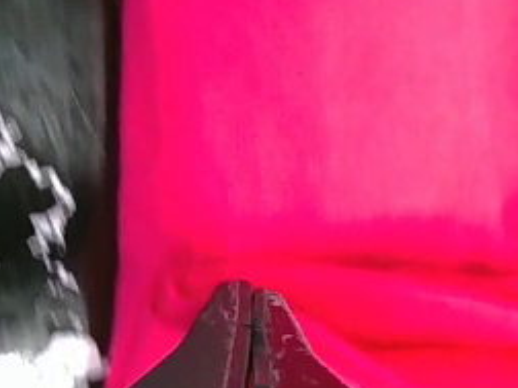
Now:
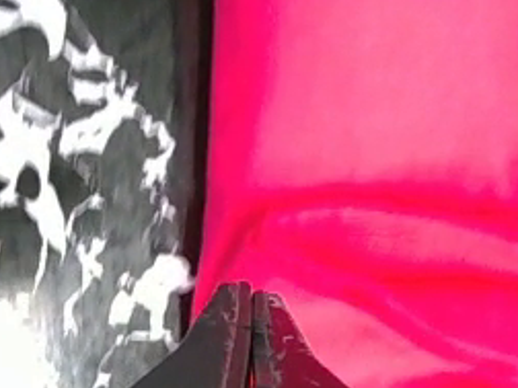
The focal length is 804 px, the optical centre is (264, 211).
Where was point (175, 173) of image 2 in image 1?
[75, 234]
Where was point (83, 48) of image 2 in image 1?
out of view
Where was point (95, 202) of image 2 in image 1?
out of view
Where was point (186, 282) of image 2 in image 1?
[96, 365]
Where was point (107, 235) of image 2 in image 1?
out of view
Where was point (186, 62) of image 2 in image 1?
[85, 89]
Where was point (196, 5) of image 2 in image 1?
[96, 13]
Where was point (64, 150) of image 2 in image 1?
out of view
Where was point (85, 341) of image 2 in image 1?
out of view
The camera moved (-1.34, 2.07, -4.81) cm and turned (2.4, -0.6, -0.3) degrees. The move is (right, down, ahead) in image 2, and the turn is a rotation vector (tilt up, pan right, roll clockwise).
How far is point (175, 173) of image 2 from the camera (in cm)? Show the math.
Match in image 1: (75, 234)
Lens distortion: small
Without the rotation = (75, 234) rotated by (-2.4, 0.6, 0.3) degrees = (83, 267)
Shift in y = 267 − 173 = 94 px
Pixels from centre = 267 − 211 = 56 px
Depth = (focal length × move down − pixels from centre × move ahead) ÷ shift = (804 × 2.07 − 56 × (-4.81)) ÷ 94 = (1664.28 − (-269.36)) ÷ 94 = 1933.64 ÷ 94 = 20.6 cm
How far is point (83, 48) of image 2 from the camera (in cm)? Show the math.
Match in image 1: out of view, so can't triangulate
Depth by eye ≈ 19.4 cm
